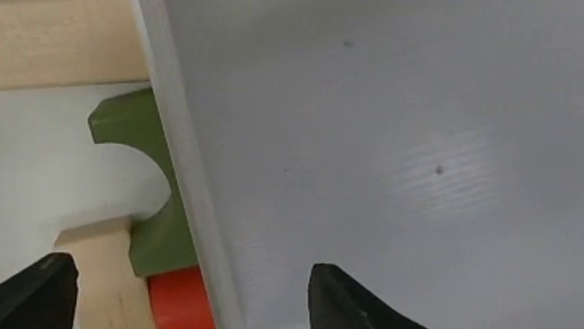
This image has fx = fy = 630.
1. Should the camera swing right or left to bring the dark green arch block at x=126, y=118 toward the centre of the view?
left
2. Should someone push the pale tan wooden block at x=63, y=39 leftward, as the camera sees it, to bring it within the gripper's reach?
no
3. Which vertical edge of the picture, left or right, is furthest from the pale tan wooden block at x=63, y=39?
right
